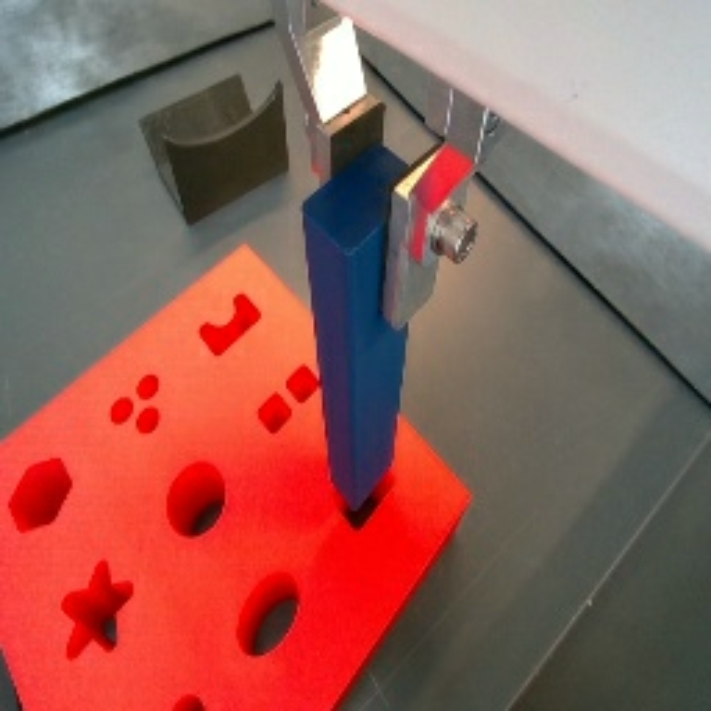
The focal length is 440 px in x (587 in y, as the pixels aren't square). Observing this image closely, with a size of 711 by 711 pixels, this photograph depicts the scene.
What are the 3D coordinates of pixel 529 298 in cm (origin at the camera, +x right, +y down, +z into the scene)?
(16.8, -4.2, 40.1)

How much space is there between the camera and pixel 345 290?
0.125m

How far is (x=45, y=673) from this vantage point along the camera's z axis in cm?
22.1

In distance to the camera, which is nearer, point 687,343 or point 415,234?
point 415,234

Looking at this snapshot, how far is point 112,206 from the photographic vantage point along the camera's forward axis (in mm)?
450

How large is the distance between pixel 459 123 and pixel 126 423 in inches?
10.38

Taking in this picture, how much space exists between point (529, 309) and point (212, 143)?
315 millimetres

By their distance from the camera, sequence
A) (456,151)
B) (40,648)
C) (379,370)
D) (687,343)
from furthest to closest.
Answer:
(687,343) → (40,648) → (379,370) → (456,151)

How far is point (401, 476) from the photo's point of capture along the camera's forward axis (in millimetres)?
270

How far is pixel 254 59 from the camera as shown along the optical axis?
57.7cm

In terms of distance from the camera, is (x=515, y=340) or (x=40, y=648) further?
(x=515, y=340)

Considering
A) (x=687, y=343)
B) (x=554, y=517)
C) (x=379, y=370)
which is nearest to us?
(x=379, y=370)

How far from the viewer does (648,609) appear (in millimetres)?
241

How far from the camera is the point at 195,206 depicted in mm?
431

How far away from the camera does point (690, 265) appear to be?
362 millimetres

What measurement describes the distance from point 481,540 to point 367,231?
0.782ft

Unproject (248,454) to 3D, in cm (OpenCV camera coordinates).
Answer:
(-6.2, 4.5, 27.6)

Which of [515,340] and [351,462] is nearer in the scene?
[351,462]

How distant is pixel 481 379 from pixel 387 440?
0.566 feet

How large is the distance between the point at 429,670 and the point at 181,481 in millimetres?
178

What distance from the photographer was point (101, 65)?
0.528 metres

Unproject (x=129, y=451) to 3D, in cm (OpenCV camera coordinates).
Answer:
(-13.9, 4.4, 27.5)

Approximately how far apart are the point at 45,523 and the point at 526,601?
0.320 m
